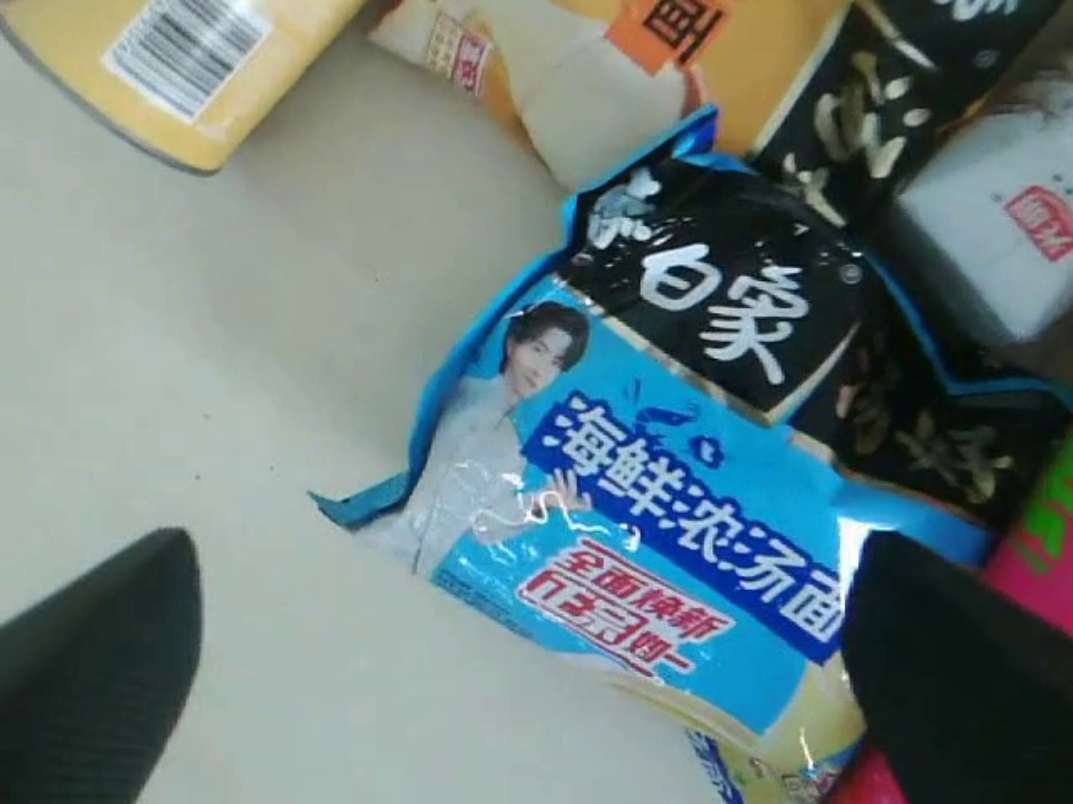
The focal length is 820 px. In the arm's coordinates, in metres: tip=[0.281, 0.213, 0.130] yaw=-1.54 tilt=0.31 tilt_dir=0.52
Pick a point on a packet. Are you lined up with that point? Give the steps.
Packet: pixel (671, 486)
Going straight down, the gripper lands at: (570, 476)
Error right in the image ~ 0.024 m
Error up in the image ~ -0.001 m
Image right, in the arm's axes = (cos(yaw), sin(yaw)) = (cos(-1.54), sin(-1.54)) = (0.031, -1.000)
Image up, in the arm's axes = (-sin(yaw), cos(yaw)) = (1.000, 0.031)
Move = error right * image right + error up * image up = 0.024 * (0.031, -1.000) + (-0.001) * (1.000, 0.031) = (0.000, -0.024) m
New position = tip + move = (0.281, 0.213) + (0.000, -0.024) = (0.281, 0.189) m
Length of the move = sqrt(0.000**2 + (-0.024)**2) = 0.024 m
Lined up (within 0.02 m)? 0.024 >= 0.02, so no
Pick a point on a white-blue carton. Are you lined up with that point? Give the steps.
White-blue carton: pixel (990, 201)
Going straight down, the gripper lands at: (570, 476)
Error right in the image ~ 0.095 m
Error up in the image ~ 0.065 m
Image right, in the arm's axes = (cos(yaw), sin(yaw)) = (cos(-1.54), sin(-1.54)) = (0.031, -1.000)
Image up, in the arm's axes = (-sin(yaw), cos(yaw)) = (1.000, 0.031)
Move = error right * image right + error up * image up = 0.095 * (0.031, -1.000) + 0.065 * (1.000, 0.031) = (0.068, -0.093) m
New position = tip + move = (0.281, 0.213) + (0.068, -0.093) = (0.349, 0.120) m
Length of the move = sqrt(0.068**2 + (-0.093)**2) = 0.115 m
Lined up (within 0.02 m)? 0.115 >= 0.02, so no
